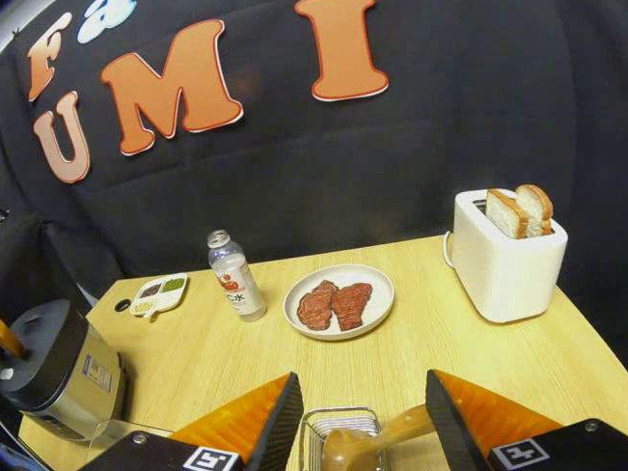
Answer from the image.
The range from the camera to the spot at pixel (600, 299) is 52.4 cm.
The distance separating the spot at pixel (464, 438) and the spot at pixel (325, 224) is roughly 69.0 cm.
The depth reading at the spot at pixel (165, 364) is 48.5 cm.
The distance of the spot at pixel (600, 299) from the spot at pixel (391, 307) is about 60.6 cm.
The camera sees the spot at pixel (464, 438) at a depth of 7.1 cm.
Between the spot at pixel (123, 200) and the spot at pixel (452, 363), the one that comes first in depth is the spot at pixel (452, 363).
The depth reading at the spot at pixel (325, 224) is 75.2 cm.
